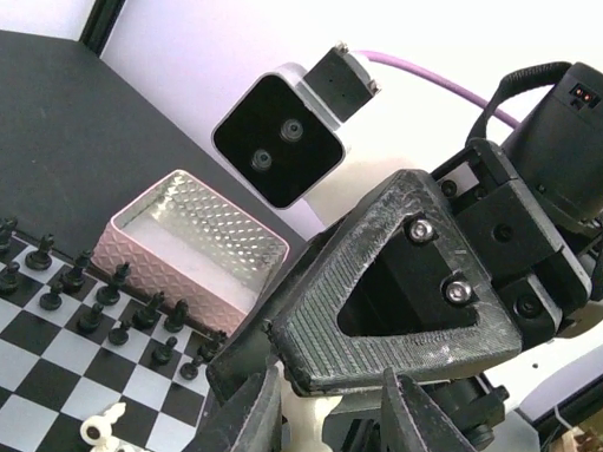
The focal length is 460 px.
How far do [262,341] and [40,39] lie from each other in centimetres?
80.7

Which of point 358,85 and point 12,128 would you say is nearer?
point 358,85

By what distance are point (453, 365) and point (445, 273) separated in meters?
0.029

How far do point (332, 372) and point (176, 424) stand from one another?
1.022ft

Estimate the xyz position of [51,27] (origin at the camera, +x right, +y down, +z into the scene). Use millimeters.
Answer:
(-409, -325, 786)

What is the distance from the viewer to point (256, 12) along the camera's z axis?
0.738 m

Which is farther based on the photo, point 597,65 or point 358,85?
point 597,65

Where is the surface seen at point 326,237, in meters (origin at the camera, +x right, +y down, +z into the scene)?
(0.009, 0.004, 0.161)

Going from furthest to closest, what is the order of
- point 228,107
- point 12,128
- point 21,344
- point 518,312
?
point 228,107 → point 12,128 → point 21,344 → point 518,312

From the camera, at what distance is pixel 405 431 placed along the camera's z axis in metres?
0.066

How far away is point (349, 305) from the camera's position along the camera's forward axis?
0.150 metres

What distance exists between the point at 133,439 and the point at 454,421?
0.862 feet

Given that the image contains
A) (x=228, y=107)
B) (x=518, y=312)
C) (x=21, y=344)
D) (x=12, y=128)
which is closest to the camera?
(x=518, y=312)

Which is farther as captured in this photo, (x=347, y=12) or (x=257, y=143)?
(x=347, y=12)

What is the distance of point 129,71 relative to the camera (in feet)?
2.792

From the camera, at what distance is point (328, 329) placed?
0.320ft

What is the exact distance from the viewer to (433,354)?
11.0 cm

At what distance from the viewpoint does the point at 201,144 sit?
0.829 metres

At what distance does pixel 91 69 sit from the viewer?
0.762 metres

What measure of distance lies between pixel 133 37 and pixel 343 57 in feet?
2.577

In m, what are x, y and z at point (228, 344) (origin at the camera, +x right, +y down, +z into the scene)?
(-0.017, 0.028, 0.109)

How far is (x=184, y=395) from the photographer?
15.04 inches

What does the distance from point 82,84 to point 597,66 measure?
72.3cm
